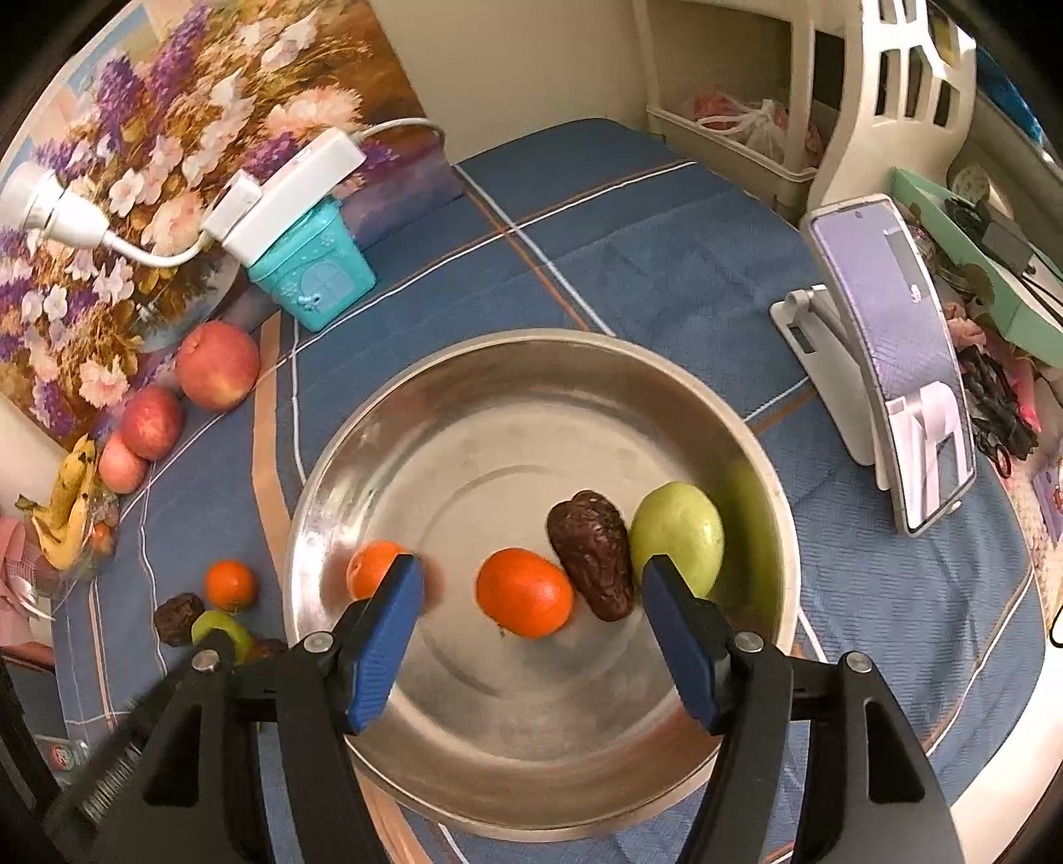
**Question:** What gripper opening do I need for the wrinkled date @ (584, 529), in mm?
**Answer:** 27 mm

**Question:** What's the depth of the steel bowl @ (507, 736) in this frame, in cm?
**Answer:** 15.4 cm

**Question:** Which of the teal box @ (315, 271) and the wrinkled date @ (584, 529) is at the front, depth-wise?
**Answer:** The wrinkled date

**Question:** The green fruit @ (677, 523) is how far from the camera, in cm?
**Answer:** 14.2 cm

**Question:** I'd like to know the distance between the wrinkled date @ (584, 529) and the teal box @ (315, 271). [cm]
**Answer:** 25.7 cm

